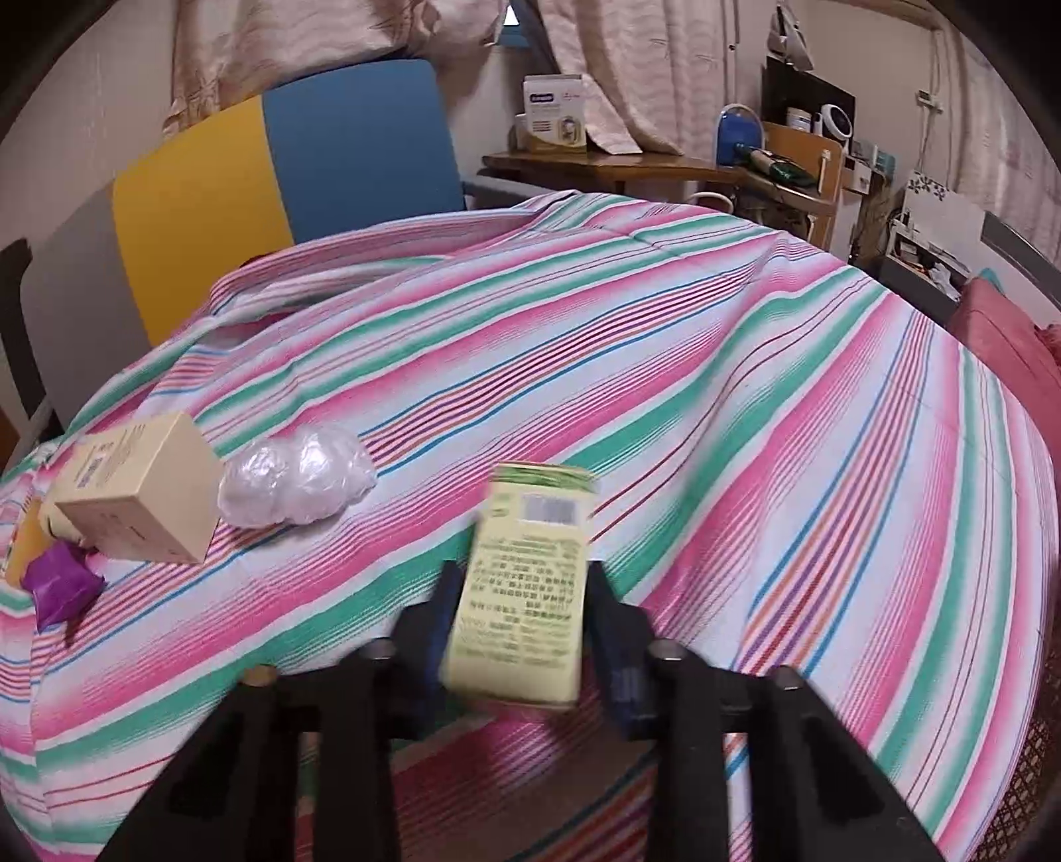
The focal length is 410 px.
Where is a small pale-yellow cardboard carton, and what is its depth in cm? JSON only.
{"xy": [514, 648], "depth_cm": 9.0}
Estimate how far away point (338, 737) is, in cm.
4.9
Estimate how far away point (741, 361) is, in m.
0.177
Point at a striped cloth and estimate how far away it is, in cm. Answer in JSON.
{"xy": [827, 492], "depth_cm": 13.7}
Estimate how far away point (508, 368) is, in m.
0.210
